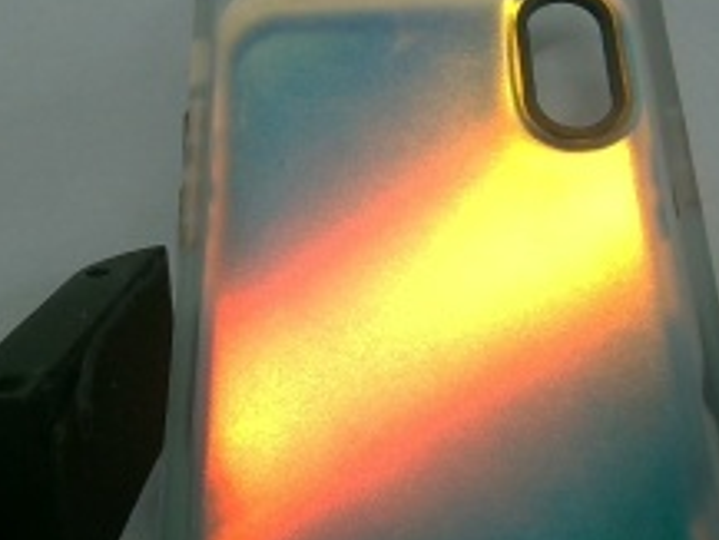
range to the spot at pixel x=14, y=8: 13cm
range to the spot at pixel x=84, y=207: 12cm
range to the spot at pixel x=120, y=104: 12cm
range to the spot at pixel x=521, y=120: 10cm
